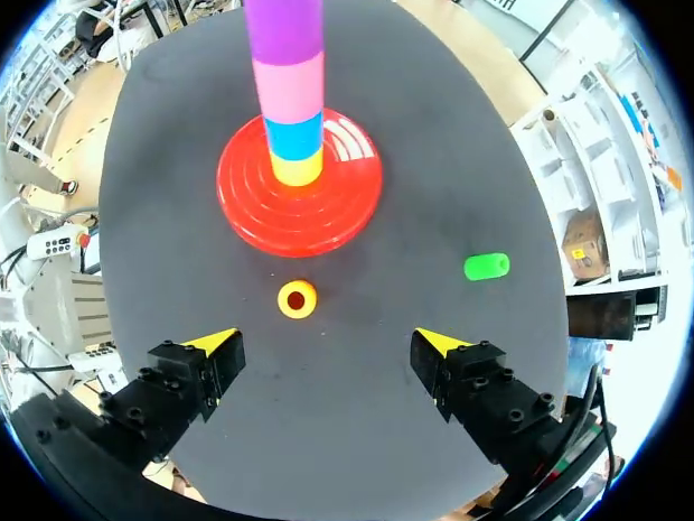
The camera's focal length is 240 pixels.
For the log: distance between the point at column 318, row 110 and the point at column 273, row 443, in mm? 315mm
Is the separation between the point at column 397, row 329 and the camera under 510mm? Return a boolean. true
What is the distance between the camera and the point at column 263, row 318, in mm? 215mm
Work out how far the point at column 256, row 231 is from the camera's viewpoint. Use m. 0.200m
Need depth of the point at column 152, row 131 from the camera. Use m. 0.211m
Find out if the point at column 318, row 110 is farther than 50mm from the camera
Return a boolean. true
